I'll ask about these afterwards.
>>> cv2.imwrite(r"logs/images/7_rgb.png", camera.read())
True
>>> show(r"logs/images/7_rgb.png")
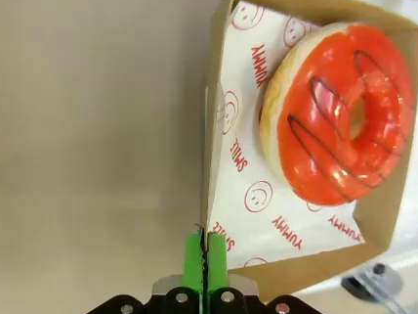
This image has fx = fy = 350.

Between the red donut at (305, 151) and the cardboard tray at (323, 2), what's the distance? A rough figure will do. 7cm
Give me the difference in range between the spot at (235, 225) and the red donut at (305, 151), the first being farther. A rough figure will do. 3cm
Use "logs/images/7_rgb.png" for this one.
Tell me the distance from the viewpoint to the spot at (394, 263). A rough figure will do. 32cm
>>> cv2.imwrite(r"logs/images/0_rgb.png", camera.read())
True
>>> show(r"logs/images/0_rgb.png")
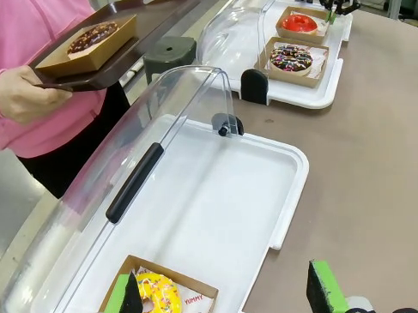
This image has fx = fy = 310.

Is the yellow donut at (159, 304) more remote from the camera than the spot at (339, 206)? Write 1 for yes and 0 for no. 0
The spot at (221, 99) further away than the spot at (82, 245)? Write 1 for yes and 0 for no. 1
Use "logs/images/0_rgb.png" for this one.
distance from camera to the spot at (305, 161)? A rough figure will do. 49cm
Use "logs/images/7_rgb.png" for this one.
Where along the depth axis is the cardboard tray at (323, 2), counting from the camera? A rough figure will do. 14cm
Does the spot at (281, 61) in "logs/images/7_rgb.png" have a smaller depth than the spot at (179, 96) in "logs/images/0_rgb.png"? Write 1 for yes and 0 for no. 1
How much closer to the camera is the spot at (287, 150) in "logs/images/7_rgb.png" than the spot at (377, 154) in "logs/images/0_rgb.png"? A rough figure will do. 36cm
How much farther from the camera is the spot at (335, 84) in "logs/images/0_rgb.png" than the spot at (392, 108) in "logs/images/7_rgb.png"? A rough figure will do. 44cm
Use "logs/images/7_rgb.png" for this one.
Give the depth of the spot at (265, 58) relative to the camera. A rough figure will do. 15cm
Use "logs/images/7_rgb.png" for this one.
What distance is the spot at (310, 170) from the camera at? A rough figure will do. 15cm
